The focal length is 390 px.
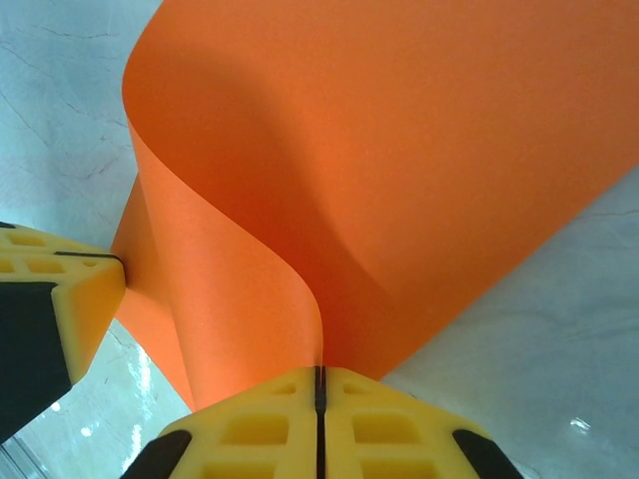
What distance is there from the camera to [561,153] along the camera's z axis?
6.6 cm

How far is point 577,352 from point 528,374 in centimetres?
1.0

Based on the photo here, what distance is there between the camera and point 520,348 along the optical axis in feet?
0.257

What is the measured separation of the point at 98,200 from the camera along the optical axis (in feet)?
0.474

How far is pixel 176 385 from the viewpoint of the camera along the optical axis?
0.479 feet

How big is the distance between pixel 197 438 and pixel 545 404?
0.067 m

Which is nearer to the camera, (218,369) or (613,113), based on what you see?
(613,113)

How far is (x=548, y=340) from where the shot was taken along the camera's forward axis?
7.5 cm

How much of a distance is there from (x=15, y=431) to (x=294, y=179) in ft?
0.350

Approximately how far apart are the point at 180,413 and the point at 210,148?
0.107 meters

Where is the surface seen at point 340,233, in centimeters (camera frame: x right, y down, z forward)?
(0.6, -0.2, 8.9)

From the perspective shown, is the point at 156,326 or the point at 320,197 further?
the point at 156,326

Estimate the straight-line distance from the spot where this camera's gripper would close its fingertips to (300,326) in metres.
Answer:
0.016

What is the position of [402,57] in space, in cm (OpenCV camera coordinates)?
(1.7, -3.5, 7.5)

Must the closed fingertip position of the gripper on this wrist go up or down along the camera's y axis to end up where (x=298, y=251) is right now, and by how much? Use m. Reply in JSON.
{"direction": "up", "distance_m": 0.032}

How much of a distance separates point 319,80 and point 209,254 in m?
0.053

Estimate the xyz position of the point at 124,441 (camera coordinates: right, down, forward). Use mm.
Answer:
(-90, 94, 183)

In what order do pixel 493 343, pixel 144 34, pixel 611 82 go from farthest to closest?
pixel 144 34
pixel 493 343
pixel 611 82

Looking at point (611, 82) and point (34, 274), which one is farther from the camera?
point (34, 274)

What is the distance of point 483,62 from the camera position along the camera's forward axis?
0.068m

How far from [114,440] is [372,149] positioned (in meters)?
0.192

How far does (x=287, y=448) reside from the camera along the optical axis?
0.058 m

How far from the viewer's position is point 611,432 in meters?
0.073

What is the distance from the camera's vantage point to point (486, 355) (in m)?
0.082

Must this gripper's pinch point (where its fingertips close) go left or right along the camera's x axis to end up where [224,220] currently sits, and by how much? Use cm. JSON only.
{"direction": "left", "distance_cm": 2.5}

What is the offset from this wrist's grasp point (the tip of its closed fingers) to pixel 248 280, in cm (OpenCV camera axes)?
(-1.9, -2.5, 1.0)

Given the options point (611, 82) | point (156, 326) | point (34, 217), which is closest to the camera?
point (611, 82)
